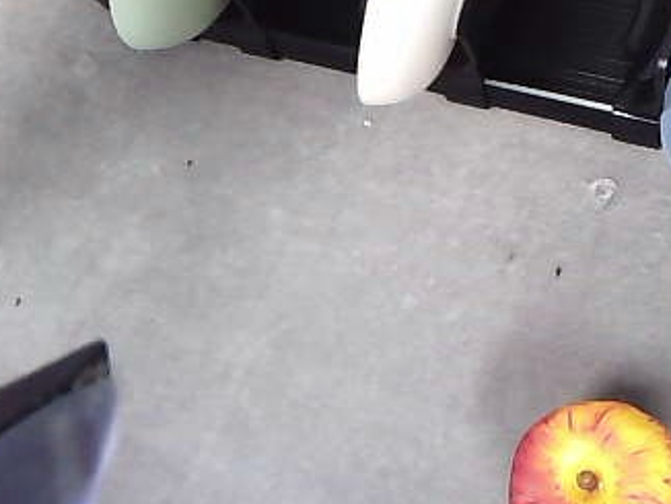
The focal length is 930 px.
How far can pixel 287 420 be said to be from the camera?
1.503 ft

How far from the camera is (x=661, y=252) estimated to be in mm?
415

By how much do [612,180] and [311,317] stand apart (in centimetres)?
16.3

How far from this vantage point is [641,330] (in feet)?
1.343

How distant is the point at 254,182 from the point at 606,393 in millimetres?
215

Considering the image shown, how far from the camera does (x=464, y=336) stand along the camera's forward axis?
43.9cm

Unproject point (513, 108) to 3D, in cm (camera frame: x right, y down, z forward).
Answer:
(8.9, -7.2, 45.6)

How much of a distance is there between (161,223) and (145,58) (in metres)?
0.105

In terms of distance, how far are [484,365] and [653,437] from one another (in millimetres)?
101

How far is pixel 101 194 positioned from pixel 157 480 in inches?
6.43

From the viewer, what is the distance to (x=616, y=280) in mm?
419

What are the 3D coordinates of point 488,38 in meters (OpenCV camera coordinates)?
(0.076, -0.106, 0.450)

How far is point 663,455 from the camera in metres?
0.343

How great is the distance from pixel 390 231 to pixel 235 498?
14.6 centimetres

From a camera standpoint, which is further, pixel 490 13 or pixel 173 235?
pixel 173 235

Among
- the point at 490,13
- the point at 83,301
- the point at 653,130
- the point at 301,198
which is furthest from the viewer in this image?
the point at 83,301

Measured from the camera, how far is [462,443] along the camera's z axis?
0.426m

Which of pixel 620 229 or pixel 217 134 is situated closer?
pixel 620 229

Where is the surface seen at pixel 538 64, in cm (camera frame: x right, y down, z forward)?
(10.1, -9.4, 45.1)

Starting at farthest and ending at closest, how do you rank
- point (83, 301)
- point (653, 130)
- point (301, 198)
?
1. point (83, 301)
2. point (301, 198)
3. point (653, 130)

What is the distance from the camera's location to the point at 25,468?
97 millimetres

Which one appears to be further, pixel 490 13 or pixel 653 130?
pixel 490 13

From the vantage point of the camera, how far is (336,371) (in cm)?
45.5
